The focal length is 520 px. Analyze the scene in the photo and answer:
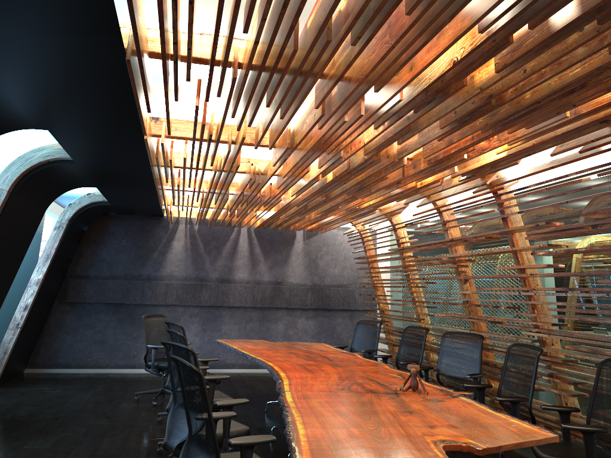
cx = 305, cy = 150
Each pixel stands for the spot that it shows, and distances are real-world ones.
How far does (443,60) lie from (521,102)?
0.85m

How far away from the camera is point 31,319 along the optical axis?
8944mm

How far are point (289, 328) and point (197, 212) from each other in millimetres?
3225

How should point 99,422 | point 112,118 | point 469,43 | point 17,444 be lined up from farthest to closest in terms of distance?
point 99,422
point 17,444
point 112,118
point 469,43

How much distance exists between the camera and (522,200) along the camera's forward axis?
736 centimetres

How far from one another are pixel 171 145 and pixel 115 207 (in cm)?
502

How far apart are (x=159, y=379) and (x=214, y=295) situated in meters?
1.92

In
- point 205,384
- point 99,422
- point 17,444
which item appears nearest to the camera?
point 205,384

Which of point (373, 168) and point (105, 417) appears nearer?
point (373, 168)

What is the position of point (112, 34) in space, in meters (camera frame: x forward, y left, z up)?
(3.00, 1.11, 0.66)

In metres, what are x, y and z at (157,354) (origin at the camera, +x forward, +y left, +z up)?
(8.07, 2.28, -3.15)

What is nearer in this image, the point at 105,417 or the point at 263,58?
the point at 263,58

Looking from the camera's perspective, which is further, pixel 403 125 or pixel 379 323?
pixel 379 323

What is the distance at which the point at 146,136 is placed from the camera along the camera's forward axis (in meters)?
4.63

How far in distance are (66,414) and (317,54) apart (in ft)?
21.2

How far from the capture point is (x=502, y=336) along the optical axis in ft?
19.4

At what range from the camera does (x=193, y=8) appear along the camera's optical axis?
2448 millimetres

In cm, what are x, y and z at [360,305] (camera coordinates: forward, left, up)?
(1152, -121, -340)

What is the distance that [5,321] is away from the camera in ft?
32.7

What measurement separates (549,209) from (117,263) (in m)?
8.11

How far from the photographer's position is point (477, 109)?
12.1 ft

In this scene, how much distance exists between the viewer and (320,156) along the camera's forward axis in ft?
18.0

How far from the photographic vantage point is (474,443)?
3118 mm
